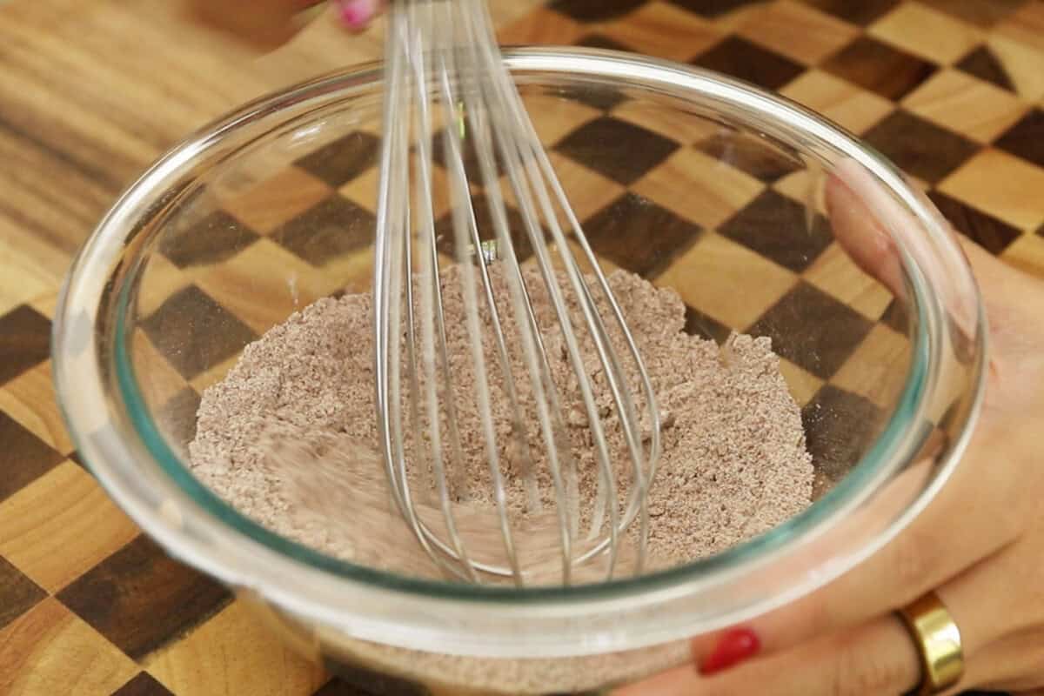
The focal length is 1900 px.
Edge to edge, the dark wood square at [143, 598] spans 3.4 centimeters.
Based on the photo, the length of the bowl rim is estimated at 22.6 centimeters.
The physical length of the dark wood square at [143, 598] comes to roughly 4.9 centimeters.
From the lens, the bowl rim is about 44.0 centimeters away.
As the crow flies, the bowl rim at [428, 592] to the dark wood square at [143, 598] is 13.1 centimeters.
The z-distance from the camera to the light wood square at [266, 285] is 58.5 centimeters.
